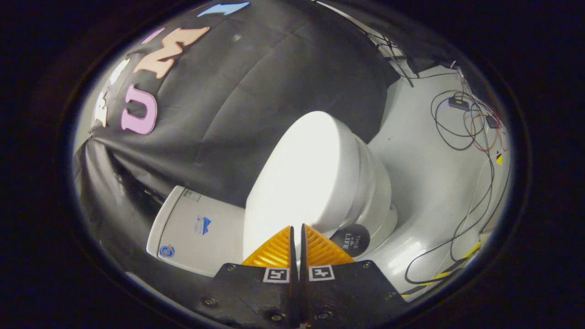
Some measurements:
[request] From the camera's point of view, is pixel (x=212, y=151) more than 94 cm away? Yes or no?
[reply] no
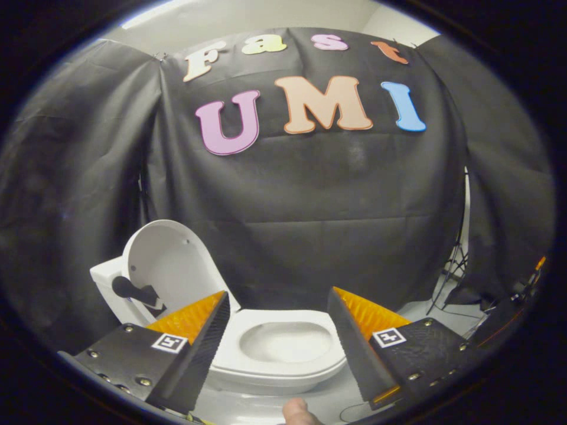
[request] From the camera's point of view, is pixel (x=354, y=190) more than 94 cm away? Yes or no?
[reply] no
